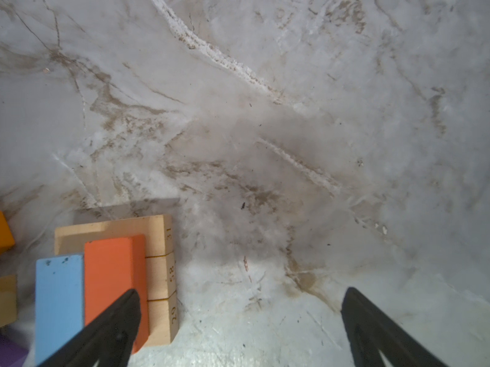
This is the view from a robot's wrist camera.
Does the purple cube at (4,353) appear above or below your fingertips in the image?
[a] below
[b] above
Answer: [a]
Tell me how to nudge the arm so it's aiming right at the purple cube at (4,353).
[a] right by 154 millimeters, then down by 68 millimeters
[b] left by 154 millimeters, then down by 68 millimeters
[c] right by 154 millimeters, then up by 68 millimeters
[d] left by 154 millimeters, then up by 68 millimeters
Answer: [b]
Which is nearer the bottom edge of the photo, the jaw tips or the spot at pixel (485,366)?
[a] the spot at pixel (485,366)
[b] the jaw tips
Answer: [a]
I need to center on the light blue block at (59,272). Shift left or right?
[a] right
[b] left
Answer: [b]
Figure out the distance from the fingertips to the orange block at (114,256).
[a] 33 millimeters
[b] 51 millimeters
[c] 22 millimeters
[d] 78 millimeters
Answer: [d]
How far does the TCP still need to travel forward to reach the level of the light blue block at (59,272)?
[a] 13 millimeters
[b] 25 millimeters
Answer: [b]
